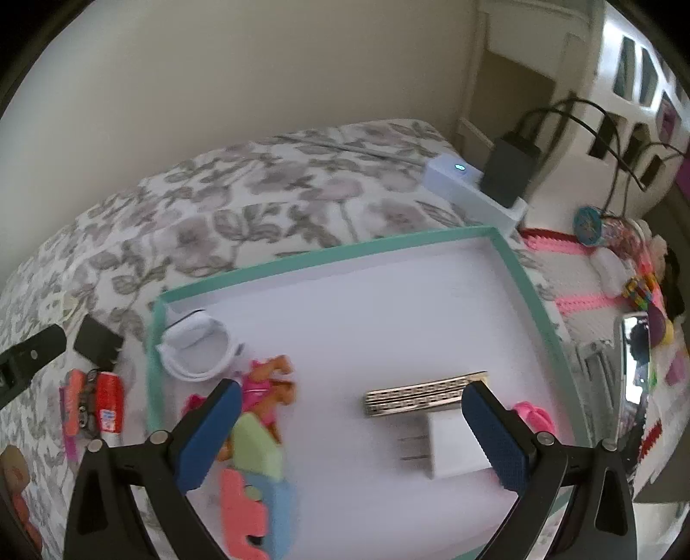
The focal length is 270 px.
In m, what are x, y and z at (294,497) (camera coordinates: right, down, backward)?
(-0.035, 0.123, -0.133)

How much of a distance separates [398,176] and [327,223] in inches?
4.31

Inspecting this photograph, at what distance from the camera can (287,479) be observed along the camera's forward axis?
139mm

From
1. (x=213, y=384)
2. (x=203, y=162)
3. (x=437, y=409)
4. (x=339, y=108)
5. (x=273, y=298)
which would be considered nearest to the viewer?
(x=437, y=409)

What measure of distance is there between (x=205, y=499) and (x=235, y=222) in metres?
0.242

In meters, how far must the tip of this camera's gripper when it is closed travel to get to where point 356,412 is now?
0.045

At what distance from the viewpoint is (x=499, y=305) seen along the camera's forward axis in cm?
19.5

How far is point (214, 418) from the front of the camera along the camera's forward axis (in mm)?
80

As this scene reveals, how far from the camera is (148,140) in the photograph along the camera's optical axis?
28.6 cm

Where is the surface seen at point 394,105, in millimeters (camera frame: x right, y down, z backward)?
(77, -339, -357)

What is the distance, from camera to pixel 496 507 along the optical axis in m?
0.121

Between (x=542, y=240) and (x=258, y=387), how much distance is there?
31.9cm

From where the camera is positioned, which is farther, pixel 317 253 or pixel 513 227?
pixel 513 227

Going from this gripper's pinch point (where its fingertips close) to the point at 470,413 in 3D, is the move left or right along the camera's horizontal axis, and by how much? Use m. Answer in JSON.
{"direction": "right", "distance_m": 0.049}

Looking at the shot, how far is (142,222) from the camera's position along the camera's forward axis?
257 mm

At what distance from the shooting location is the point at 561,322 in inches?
7.52

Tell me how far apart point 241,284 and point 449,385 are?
0.162 meters

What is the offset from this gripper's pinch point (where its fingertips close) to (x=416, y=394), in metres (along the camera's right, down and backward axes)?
(0.038, 0.017, -0.016)

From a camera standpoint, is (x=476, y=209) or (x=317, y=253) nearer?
(x=317, y=253)

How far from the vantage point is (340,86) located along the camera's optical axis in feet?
1.033

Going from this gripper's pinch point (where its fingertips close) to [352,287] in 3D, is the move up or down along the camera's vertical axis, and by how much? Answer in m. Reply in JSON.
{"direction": "up", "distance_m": 0.049}

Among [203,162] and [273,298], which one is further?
[203,162]

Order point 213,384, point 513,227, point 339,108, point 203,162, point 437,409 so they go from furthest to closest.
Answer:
1. point 339,108
2. point 203,162
3. point 513,227
4. point 213,384
5. point 437,409

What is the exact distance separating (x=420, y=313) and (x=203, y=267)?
19.5 centimetres

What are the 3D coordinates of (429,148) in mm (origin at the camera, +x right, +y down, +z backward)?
(110, -215, -311)

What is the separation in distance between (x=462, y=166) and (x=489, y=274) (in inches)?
5.04

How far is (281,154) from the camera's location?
303 mm
